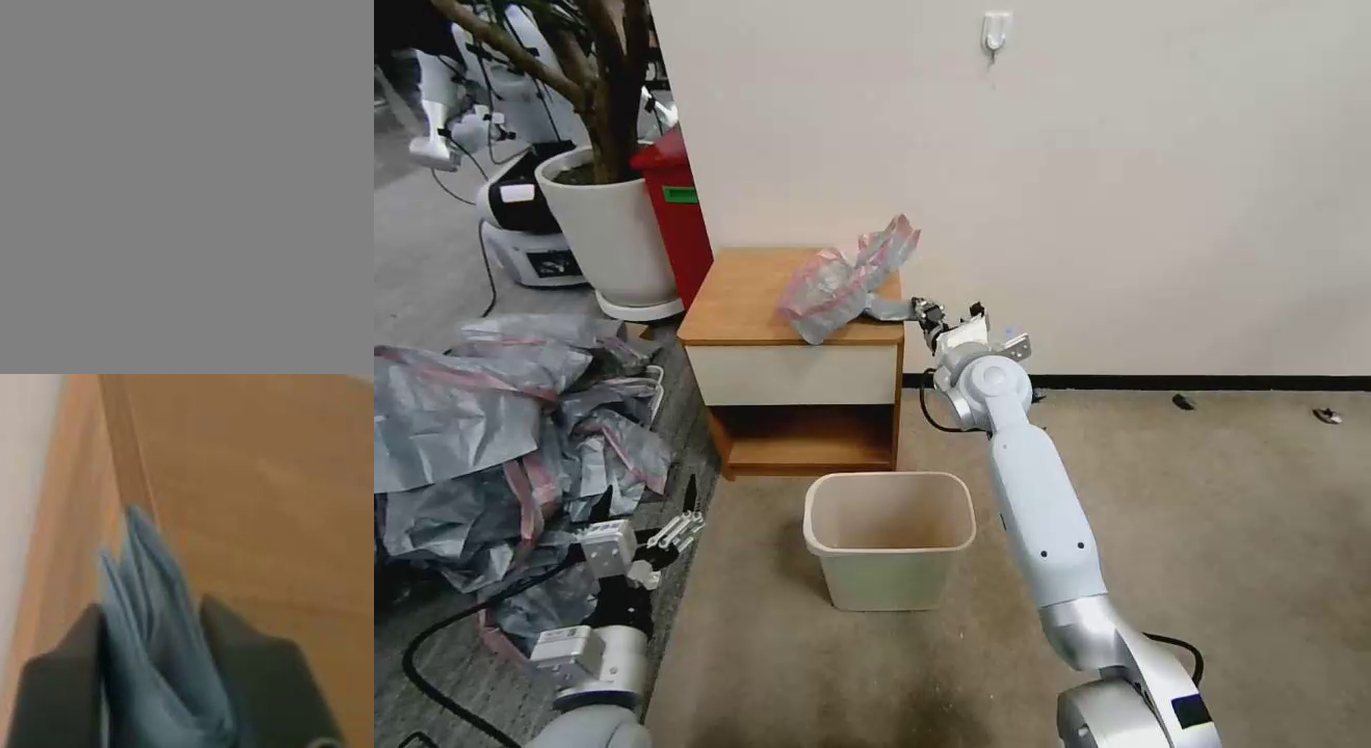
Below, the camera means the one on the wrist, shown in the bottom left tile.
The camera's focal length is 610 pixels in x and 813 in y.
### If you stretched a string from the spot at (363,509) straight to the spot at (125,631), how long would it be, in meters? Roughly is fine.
0.19

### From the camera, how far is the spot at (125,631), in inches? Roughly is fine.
5

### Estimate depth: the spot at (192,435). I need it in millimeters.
281

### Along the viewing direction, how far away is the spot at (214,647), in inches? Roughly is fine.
5

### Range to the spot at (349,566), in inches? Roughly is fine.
10

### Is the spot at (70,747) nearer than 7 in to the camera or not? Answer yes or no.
yes

